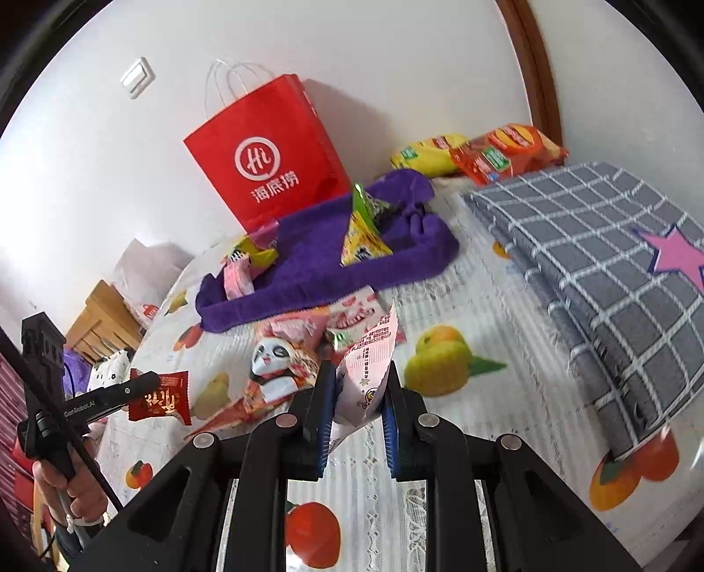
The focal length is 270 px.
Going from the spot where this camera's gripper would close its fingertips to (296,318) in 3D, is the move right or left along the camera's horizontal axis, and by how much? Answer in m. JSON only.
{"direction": "left", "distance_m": 0.056}

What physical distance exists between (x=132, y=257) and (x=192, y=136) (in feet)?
1.288

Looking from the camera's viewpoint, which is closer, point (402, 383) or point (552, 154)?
point (402, 383)

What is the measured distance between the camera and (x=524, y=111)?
0.416 metres

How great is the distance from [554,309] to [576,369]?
5.0 cm

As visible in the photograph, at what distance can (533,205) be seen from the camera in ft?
0.779

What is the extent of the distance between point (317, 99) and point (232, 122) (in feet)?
0.595

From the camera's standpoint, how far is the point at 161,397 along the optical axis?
0.197 meters

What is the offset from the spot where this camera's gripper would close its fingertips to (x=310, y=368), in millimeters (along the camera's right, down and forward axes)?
(-37, 16, 70)

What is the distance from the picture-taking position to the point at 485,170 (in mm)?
324

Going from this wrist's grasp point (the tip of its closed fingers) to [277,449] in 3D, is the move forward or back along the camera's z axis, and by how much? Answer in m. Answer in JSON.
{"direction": "back", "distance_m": 0.067}

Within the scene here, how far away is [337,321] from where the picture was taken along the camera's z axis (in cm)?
25.2

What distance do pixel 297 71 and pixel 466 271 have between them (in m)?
0.491

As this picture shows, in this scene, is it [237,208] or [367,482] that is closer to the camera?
[367,482]

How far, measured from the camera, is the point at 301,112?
1.172ft

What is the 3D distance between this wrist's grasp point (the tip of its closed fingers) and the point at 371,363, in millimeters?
29

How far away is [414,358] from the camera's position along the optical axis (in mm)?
208

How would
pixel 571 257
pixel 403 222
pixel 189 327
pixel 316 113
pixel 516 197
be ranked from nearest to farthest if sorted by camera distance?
pixel 571 257 → pixel 516 197 → pixel 403 222 → pixel 189 327 → pixel 316 113

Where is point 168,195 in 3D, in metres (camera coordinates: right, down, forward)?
(-0.495, -0.273, 0.544)

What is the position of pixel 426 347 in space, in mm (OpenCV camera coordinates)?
(55, 39, 212)

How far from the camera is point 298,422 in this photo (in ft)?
0.246

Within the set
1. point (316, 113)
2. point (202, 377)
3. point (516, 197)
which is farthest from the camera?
point (316, 113)

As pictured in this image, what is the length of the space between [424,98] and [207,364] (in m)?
0.605

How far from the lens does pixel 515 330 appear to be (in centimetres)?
18.7

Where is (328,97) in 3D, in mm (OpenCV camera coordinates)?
(-59, -402, 426)

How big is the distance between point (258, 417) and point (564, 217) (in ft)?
1.164

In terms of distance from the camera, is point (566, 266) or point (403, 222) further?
point (403, 222)
